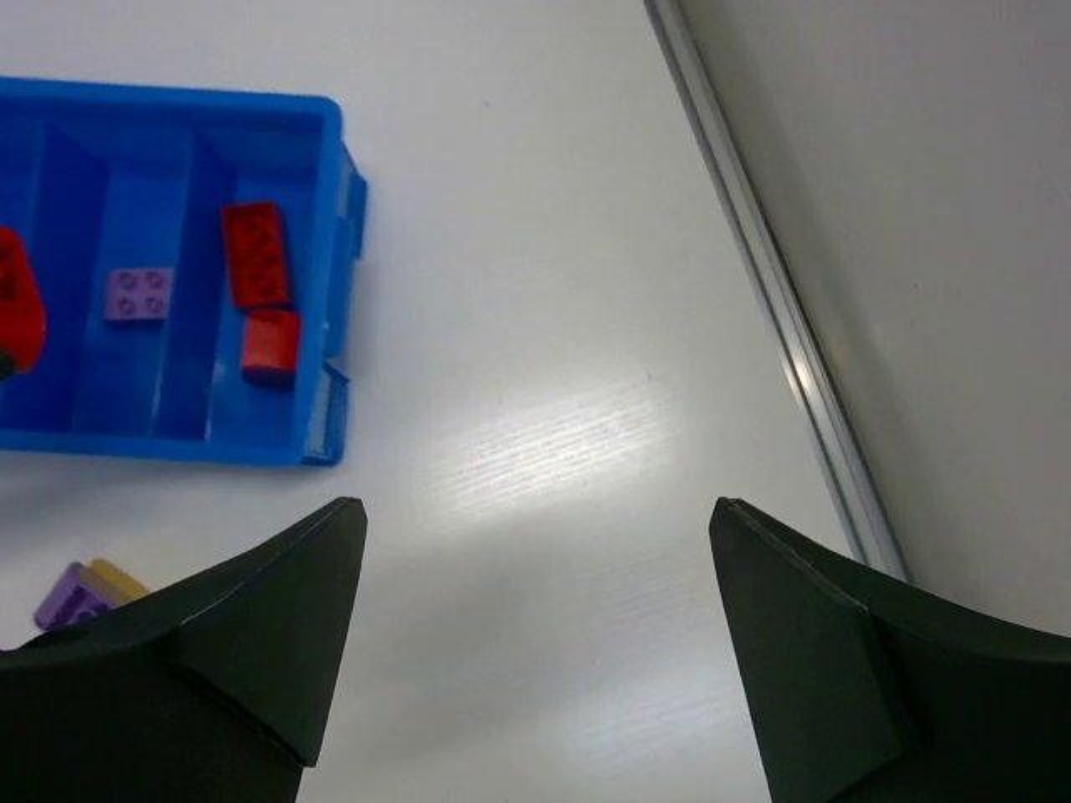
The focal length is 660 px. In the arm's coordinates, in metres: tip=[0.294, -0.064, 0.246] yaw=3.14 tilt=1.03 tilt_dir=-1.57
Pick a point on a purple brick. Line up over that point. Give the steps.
Purple brick: pixel (139, 291)
Spot straight below the gripper: (539, 516)
Gap right in the image: about -0.239 m
Gap up in the image: about 0.134 m
Image right, in the arm's axes = (cos(yaw), sin(yaw)) = (cos(3.14), sin(3.14)) = (-1.000, 0.002)
Image up, in the arm's axes = (-sin(yaw), cos(yaw)) = (-0.002, -1.000)
Move = gap right * image right + gap up * image up = -0.239 * (-1.000, 0.002) + 0.134 * (-0.002, -1.000) = (0.239, -0.134) m
Goal = tip + move = (0.294, -0.064) + (0.239, -0.134) = (0.533, -0.198) m
Distance to move = sqrt(0.239^2 + (-0.134)^2) = 0.274 m
Already lined up (within 0.02 m)? 0.274 >= 0.02, so no
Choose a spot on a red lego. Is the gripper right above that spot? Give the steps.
Red lego: pixel (255, 246)
Spot straight below the gripper: (539, 516)
Gap right in the image: about -0.170 m
Gap up in the image: about 0.161 m
Image right, in the arm's axes = (cos(yaw), sin(yaw)) = (cos(3.14), sin(3.14)) = (-1.000, 0.002)
Image up, in the arm's axes = (-sin(yaw), cos(yaw)) = (-0.002, -1.000)
Move = gap right * image right + gap up * image up = -0.170 * (-1.000, 0.002) + 0.161 * (-0.002, -1.000) = (0.170, -0.161) m
Goal = tip + move = (0.294, -0.064) + (0.170, -0.161) = (0.464, -0.225) m
Distance to move = sqrt(0.170^2 + (-0.161)^2) = 0.234 m
Lined up (within 0.02 m)? 0.234 >= 0.02, so no
